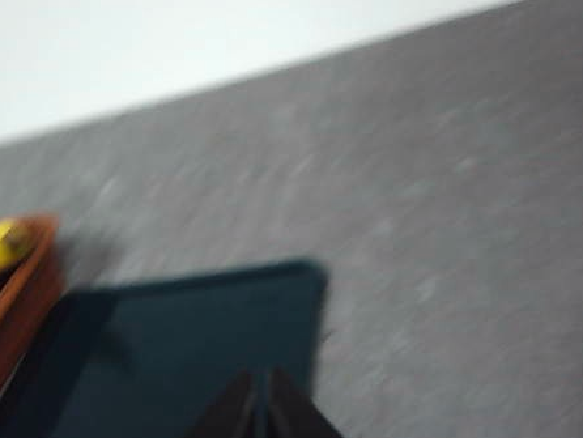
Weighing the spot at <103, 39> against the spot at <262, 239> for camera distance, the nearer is the spot at <262, 239>.
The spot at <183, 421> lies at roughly 0.388 m from the camera.
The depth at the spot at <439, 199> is 0.468 m.
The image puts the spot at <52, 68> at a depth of 0.824 m.
